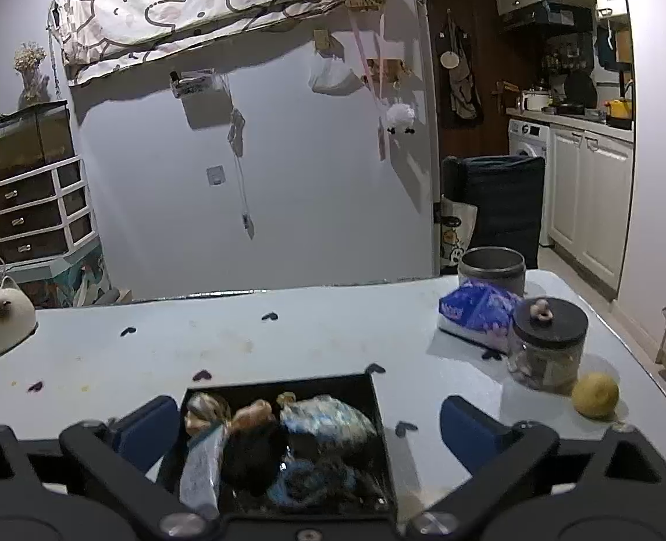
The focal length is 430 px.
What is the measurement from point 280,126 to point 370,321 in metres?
0.829

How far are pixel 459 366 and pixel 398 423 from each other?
0.439 ft

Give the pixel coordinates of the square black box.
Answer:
[378,447]

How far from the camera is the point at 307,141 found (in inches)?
51.18

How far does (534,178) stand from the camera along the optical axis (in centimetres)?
139.2

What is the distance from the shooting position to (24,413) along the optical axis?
1.649ft

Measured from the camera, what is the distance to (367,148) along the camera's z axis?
4.276 ft

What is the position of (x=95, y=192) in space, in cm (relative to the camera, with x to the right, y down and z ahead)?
(-83.8, -28.6, 135.3)

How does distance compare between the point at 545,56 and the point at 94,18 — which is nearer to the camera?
the point at 94,18

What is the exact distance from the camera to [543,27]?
8.369ft

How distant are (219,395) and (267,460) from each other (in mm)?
128

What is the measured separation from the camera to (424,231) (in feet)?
4.644

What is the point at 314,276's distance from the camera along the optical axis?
146.0 cm

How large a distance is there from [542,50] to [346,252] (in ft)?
9.615

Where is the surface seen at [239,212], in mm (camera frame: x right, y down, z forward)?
(-305, -193, 1388)

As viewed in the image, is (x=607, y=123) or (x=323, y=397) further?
(x=607, y=123)

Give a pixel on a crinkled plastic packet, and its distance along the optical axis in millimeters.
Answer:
(202, 462), 341 millimeters

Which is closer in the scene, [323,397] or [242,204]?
[323,397]

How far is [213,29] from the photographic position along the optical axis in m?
1.116
